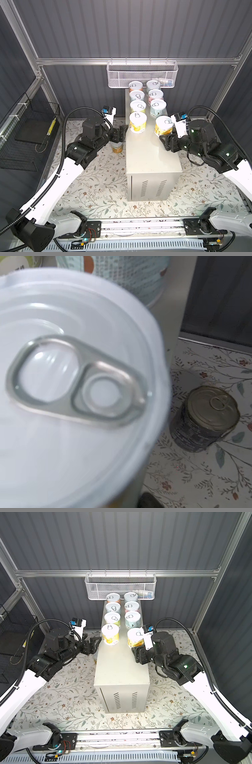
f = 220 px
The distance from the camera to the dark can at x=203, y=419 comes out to 15.7 in.
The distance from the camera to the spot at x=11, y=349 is 2.7 in.
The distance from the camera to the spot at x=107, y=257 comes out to 4.5 in.
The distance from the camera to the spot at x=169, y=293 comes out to 6.4 in.
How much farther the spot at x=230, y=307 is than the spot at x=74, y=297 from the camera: 19.3 in.
